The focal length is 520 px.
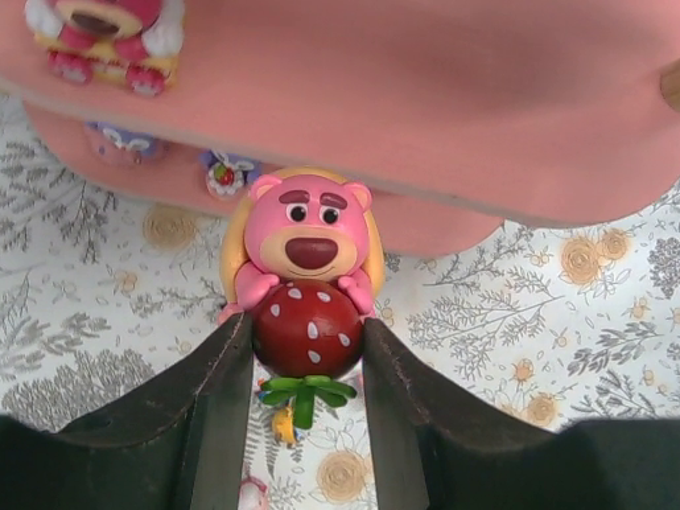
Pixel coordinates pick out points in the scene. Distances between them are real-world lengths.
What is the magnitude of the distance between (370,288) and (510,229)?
0.345m

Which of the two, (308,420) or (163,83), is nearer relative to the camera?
(308,420)

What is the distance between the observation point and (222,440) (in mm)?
95

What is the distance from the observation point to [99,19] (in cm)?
16.5

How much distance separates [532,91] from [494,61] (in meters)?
0.024

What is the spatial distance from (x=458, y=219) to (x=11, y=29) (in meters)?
0.326

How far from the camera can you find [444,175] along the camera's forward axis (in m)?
0.239

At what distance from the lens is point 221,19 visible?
0.711ft

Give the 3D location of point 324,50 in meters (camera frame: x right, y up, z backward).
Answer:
(-0.007, 0.089, -0.228)

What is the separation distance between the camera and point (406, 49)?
0.785ft

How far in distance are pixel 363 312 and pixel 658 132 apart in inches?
8.45

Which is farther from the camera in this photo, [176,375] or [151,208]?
[151,208]

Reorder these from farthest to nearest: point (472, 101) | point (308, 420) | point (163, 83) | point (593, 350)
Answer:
point (593, 350) → point (472, 101) → point (163, 83) → point (308, 420)

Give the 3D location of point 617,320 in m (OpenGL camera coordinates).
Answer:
(0.258, -0.061, -0.492)

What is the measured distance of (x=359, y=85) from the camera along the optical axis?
23.1 cm

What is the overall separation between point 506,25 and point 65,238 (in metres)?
0.318

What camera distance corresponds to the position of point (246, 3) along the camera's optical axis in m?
0.220

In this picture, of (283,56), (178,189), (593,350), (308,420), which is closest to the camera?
(308,420)

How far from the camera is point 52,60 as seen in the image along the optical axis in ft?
0.607

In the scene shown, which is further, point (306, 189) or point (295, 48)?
point (295, 48)

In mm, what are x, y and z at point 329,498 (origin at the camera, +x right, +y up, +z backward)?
(-8, -191, -402)

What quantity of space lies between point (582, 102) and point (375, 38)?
11.0 centimetres

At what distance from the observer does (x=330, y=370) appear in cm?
13.8
